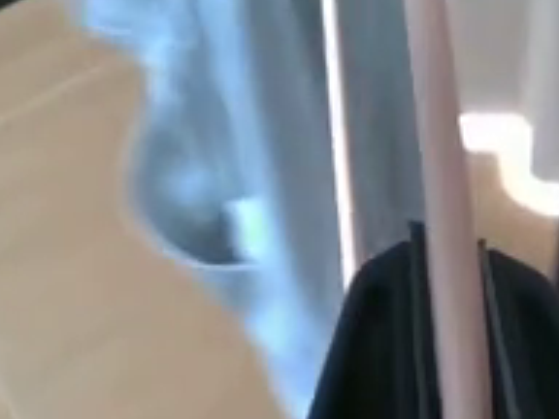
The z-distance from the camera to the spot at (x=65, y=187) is 1.53 metres.
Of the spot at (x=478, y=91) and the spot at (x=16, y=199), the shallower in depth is the spot at (x=478, y=91).
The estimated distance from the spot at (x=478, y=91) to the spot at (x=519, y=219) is 0.18 metres.
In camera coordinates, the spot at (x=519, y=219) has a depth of 1.31 metres.
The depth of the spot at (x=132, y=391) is 1.29 metres.
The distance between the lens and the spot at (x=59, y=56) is 1.71 metres.
